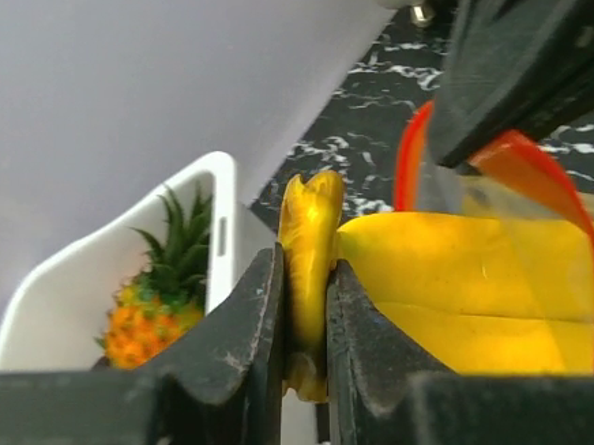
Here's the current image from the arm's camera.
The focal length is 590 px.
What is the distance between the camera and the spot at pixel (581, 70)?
13.0 cm from the camera.
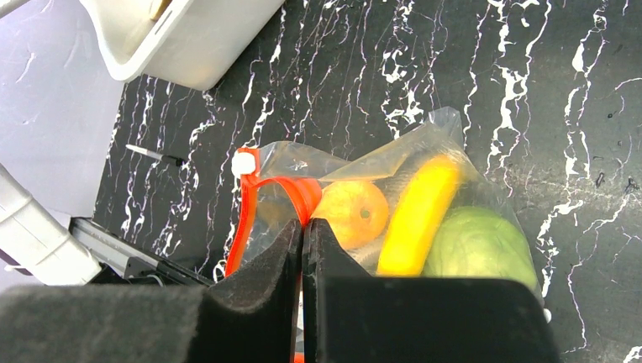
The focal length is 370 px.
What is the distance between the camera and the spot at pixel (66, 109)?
69.6 cm from the camera.
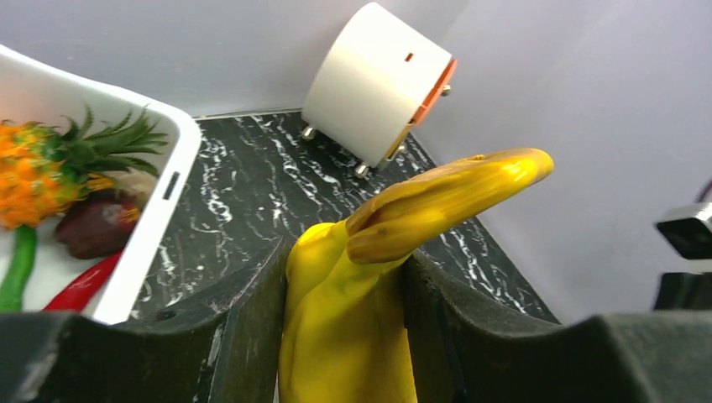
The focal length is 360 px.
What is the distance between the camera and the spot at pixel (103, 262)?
39.8 cm from the camera.
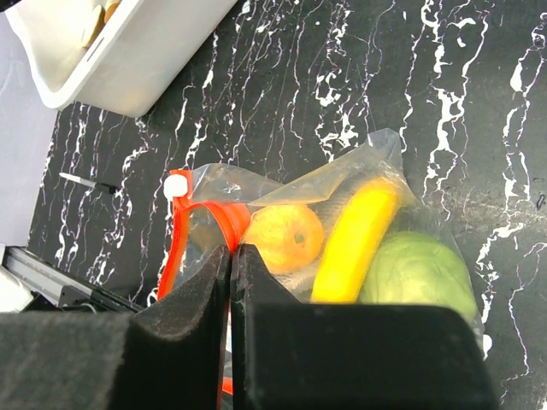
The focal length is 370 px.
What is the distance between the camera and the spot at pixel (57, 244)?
65.2 cm from the camera.
